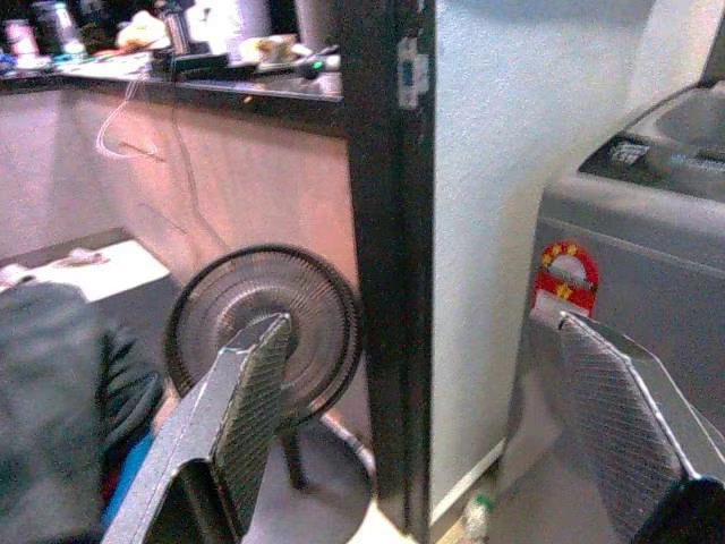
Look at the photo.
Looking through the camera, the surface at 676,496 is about 6.8cm away.
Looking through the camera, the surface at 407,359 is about 67.5cm away.
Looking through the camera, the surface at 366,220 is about 63.3cm away.
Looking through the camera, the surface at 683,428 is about 7.1cm away.
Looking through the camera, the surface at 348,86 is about 54.8cm away.
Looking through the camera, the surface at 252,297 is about 72.5cm away.
